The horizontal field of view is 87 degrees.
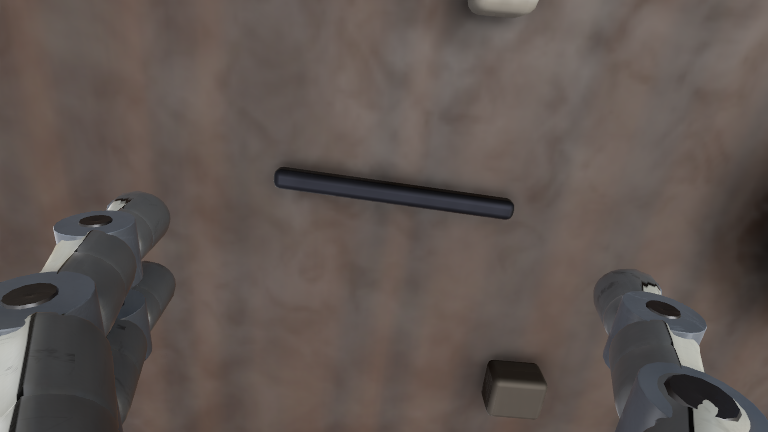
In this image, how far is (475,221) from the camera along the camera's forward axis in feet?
0.764

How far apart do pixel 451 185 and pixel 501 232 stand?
0.135 feet

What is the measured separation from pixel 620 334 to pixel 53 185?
0.916 feet

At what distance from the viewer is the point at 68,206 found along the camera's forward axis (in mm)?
234

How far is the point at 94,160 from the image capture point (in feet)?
0.735

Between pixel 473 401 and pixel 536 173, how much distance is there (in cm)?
16.2

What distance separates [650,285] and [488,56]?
13.1 cm

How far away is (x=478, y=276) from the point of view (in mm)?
246

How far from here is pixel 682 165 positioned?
0.219 meters

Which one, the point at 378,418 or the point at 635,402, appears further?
the point at 378,418

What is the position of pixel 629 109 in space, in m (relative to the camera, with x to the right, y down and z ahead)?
(0.126, -0.054, 0.209)

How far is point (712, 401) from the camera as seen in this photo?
72 millimetres

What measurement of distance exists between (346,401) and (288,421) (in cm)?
4.6

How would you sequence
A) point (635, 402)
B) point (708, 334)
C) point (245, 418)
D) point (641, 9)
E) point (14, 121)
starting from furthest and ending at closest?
point (245, 418), point (708, 334), point (14, 121), point (641, 9), point (635, 402)

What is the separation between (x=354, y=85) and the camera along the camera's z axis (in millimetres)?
208

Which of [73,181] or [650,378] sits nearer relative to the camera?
[650,378]

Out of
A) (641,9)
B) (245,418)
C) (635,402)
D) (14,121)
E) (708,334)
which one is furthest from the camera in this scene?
(245,418)

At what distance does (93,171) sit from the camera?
226 millimetres

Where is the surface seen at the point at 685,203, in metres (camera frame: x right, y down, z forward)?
(0.167, -0.007, 0.227)

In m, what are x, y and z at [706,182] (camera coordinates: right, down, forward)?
(0.175, -0.018, 0.222)

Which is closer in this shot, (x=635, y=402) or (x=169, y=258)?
(x=635, y=402)

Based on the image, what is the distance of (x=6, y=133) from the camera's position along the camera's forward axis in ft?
0.720
